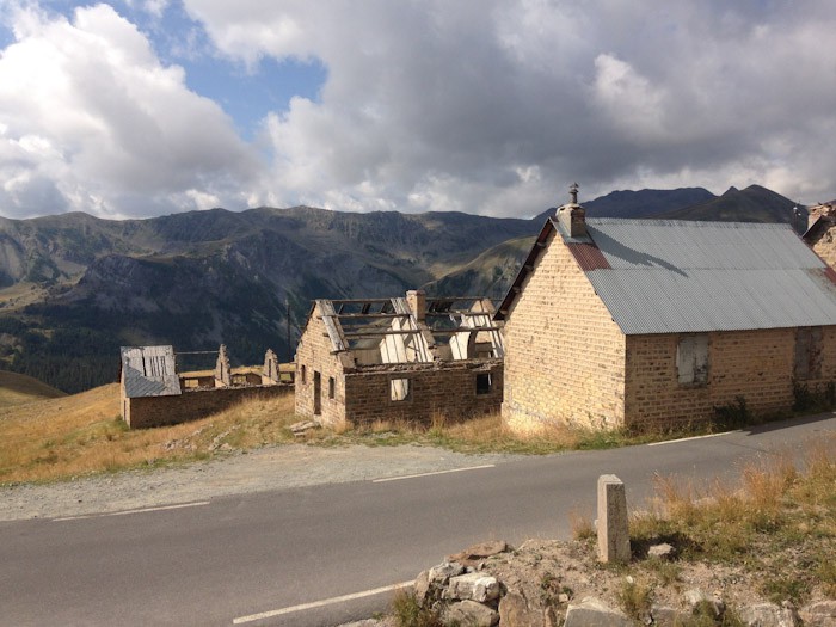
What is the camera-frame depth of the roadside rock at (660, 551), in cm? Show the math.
Edges: (647, 550), (675, 551)
True size parallel to the image plane: about 34.3 cm
Apparent size = sqrt((675 - 647)^2 + (551 - 550)^2) = 28 px
Focal length: about 590 px
Distance = focal length * true size / apparent size = 590 * 34.3 / 28 = 722.8 cm
